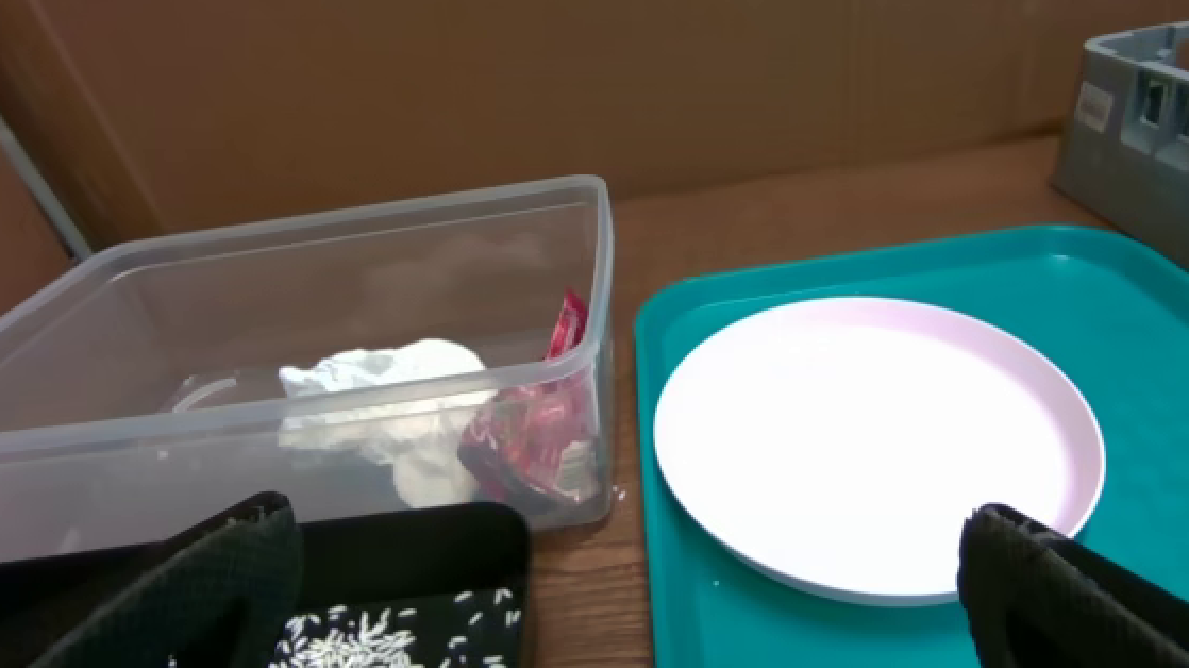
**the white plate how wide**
7.1 inches

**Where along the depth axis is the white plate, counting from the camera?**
13.1 inches

